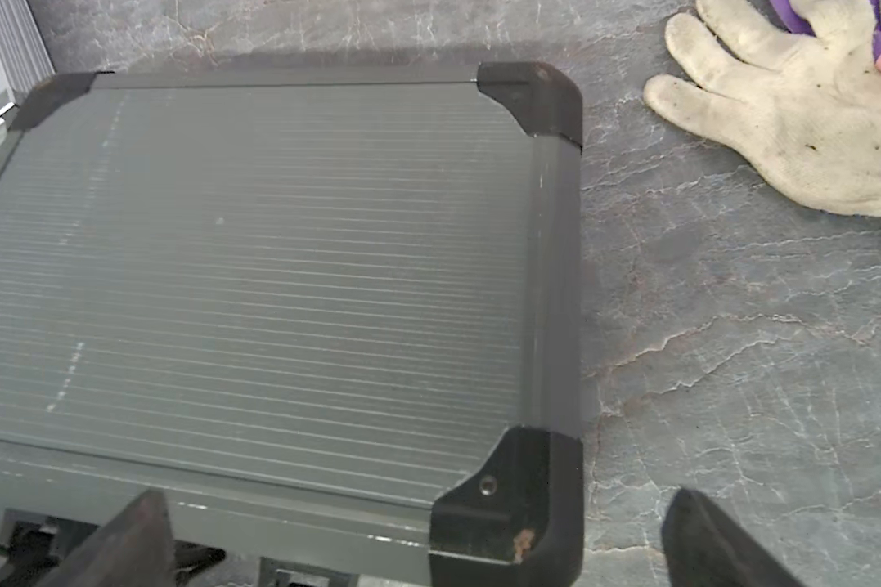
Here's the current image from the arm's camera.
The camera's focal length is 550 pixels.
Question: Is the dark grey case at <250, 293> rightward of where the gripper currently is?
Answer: Nope

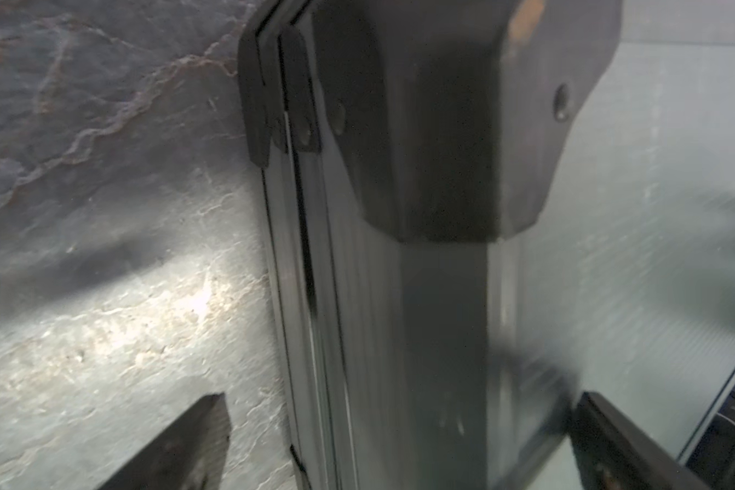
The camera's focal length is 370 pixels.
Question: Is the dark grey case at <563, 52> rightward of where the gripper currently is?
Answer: Yep

